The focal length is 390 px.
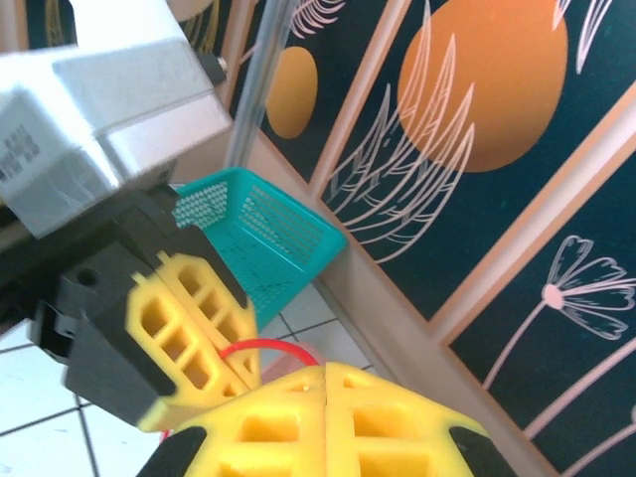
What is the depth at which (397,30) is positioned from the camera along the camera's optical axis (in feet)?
1.872

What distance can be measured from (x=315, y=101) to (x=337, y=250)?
11.25 inches

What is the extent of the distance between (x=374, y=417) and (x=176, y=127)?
0.240ft

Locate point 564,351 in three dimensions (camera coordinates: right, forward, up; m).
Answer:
(0.287, 0.452, -0.126)

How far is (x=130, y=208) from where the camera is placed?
135mm

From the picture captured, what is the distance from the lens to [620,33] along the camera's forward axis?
37.8 centimetres

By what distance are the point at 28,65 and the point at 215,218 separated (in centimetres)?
67.5

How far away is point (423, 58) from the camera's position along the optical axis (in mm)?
544

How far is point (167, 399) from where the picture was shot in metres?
0.121

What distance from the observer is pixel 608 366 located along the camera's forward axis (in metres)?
0.420

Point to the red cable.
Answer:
(270,345)

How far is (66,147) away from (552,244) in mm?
489

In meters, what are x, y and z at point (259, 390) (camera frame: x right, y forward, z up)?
(-0.011, 0.078, -0.029)

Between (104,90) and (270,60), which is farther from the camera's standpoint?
(270,60)

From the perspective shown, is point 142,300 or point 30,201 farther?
point 142,300

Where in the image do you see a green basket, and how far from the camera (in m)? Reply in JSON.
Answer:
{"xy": [263, 238], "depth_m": 0.765}

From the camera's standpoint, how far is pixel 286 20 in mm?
752

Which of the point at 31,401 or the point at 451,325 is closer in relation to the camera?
the point at 31,401

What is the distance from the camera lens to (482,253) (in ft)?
1.688
